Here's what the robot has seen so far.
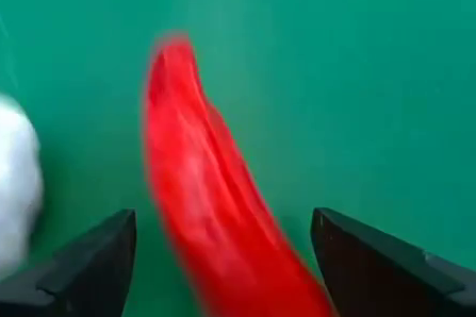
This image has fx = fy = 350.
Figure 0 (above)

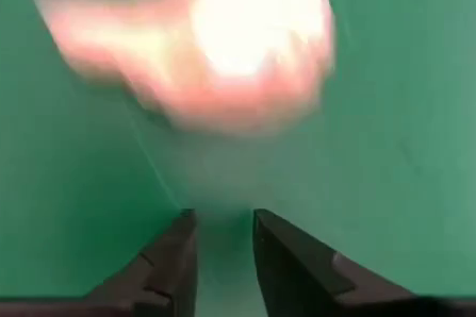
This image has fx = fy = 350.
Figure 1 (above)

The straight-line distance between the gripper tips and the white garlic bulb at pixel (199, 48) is 2.3 inches.
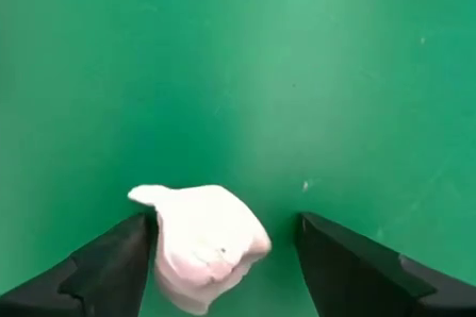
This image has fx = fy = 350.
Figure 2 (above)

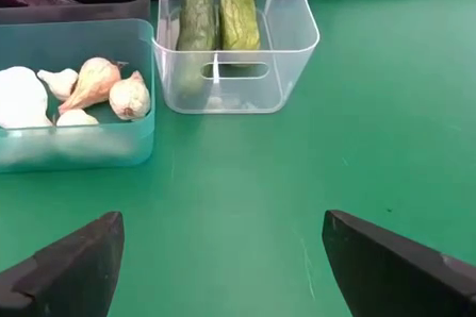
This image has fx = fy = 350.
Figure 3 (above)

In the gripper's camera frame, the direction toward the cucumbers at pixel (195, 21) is up.
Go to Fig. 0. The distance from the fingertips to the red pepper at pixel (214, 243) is 0.2 inches.
